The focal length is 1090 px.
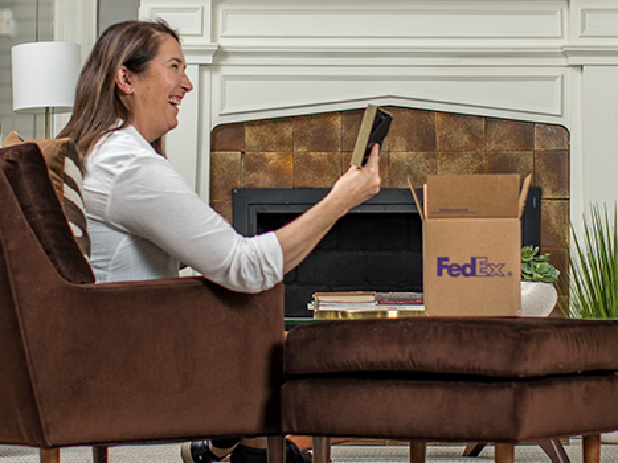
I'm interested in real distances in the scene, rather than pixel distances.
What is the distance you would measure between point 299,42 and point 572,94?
0.92 m

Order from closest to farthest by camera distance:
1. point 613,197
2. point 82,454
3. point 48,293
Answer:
point 48,293
point 82,454
point 613,197

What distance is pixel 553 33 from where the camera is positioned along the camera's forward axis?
11.8 ft

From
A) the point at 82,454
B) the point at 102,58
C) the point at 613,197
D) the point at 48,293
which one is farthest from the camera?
the point at 613,197

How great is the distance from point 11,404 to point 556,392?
2.34ft

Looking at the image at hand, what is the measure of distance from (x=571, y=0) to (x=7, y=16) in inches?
79.2

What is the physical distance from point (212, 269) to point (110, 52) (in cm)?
41

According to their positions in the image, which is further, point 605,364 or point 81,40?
point 81,40

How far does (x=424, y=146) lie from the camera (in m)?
3.61

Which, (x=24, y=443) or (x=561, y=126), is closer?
(x=24, y=443)

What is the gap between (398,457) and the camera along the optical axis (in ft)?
9.35

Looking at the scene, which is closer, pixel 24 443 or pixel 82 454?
pixel 24 443

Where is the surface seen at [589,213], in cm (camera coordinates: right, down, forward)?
(92, -6, 352)

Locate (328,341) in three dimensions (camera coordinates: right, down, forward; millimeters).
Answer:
(28, 155, 1531)

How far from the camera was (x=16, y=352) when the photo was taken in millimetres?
1348

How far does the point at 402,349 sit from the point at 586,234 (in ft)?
6.50

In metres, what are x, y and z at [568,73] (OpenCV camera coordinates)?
(0.86, -0.53, 3.58)

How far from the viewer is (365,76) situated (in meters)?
3.63

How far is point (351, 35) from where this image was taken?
143 inches

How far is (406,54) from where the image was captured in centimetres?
361

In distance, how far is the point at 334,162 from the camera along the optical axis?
3.64 metres

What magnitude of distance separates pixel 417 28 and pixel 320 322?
2.22m

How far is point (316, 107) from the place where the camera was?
363 centimetres
